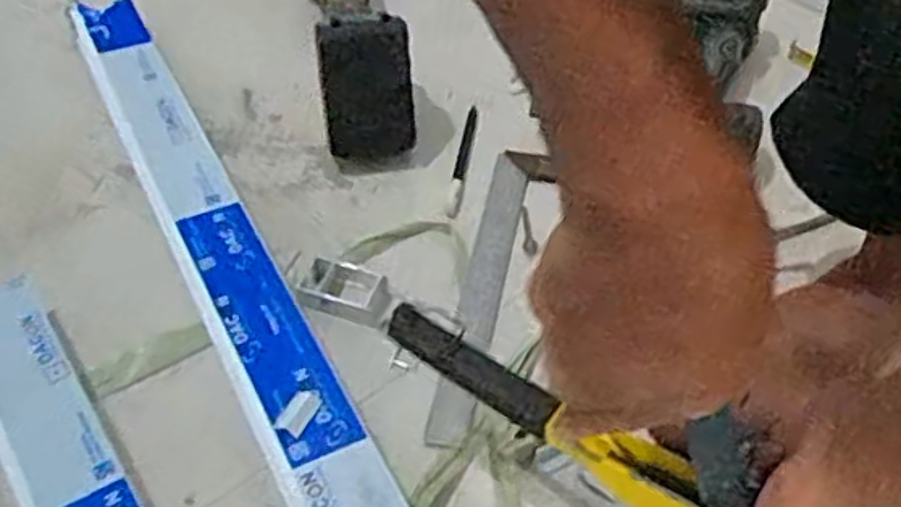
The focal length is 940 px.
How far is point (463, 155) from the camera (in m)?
0.819
